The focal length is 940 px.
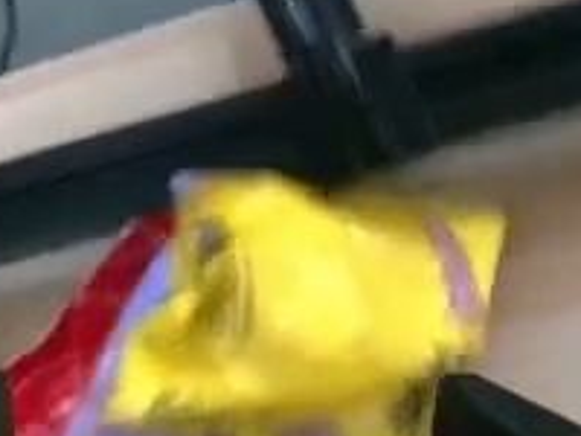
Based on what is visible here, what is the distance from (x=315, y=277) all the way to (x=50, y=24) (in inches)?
37.13

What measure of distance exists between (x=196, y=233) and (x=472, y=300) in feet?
0.17

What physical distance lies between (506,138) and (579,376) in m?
0.05

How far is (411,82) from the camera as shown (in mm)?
187

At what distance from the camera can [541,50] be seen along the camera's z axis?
0.629ft

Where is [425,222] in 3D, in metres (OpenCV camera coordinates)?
(0.026, 0.001, 0.193)

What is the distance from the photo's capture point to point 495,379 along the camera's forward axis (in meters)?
0.20

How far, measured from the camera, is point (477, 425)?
0.320ft

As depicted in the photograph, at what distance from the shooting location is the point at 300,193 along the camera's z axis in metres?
0.18

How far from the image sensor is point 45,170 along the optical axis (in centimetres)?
19.8

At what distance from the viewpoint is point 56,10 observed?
1043mm

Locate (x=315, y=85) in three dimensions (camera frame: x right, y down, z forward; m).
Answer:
(0.004, -0.025, 0.182)

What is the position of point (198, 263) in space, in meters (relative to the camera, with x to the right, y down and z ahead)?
(-0.017, 0.008, 0.171)

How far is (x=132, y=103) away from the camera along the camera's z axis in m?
0.20

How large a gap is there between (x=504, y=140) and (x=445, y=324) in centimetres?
4.7

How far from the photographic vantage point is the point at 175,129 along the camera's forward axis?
19.3 cm
